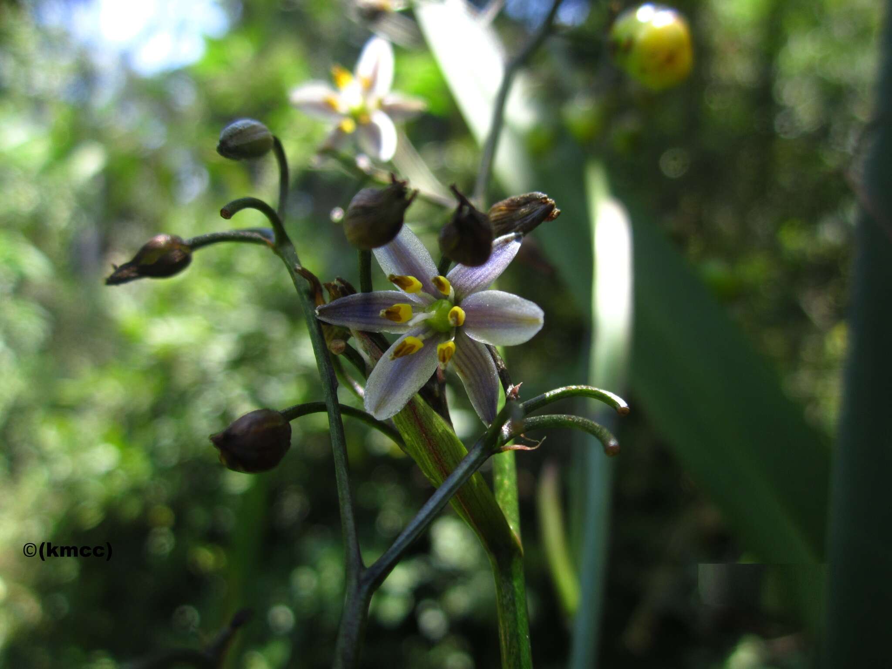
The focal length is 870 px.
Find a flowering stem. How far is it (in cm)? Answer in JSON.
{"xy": [324, 367], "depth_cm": 6.3}
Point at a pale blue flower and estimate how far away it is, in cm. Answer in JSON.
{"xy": [437, 324], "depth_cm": 7.3}
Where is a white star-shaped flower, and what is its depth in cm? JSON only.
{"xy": [361, 102], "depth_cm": 12.4}
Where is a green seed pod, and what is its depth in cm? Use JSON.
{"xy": [154, 261], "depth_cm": 7.3}
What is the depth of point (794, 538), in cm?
13.2
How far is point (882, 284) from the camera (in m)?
0.12
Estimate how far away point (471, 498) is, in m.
0.06
